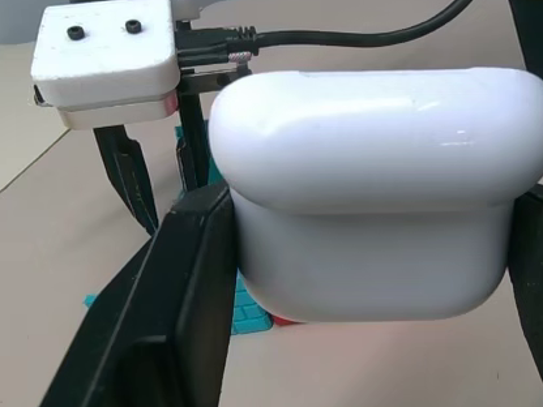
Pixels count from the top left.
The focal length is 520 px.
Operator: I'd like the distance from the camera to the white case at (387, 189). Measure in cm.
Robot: 7.5 centimeters.
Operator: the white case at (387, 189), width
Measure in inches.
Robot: 1.8 inches.
